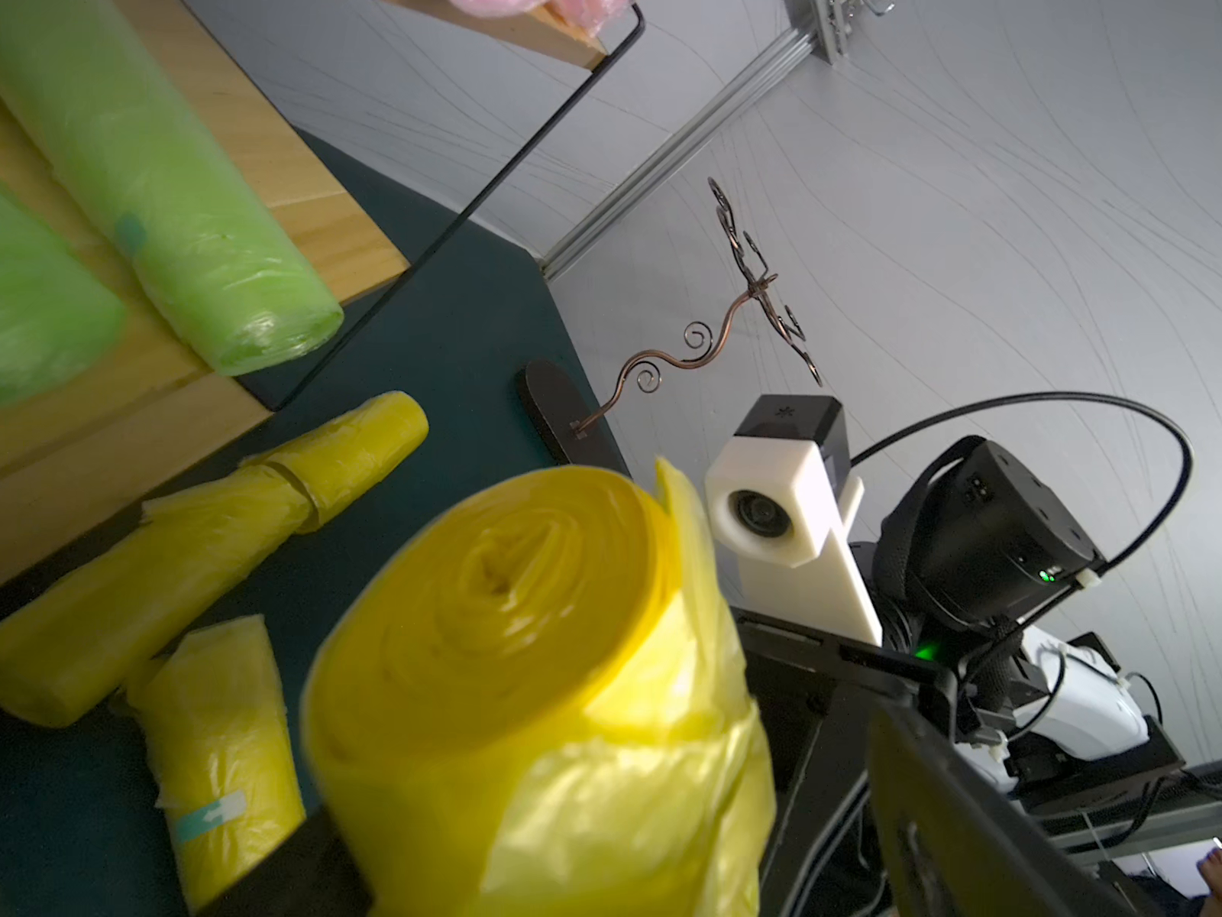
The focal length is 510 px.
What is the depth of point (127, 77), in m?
0.182
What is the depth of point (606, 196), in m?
0.917
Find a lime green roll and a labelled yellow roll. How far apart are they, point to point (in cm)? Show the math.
Lime green roll: pixel (134, 154), depth ≈ 17.3 cm
Labelled yellow roll: pixel (205, 698), depth ≈ 24.7 cm
Difference across the image ≈ 21.1 cm
Depth difference = 24.7 - 17.3 = 7.4 cm
Distance = √(difference across the image² + depth difference²) = √(21.1² + 7.4²) = 22.4 cm
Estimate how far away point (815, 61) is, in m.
0.787
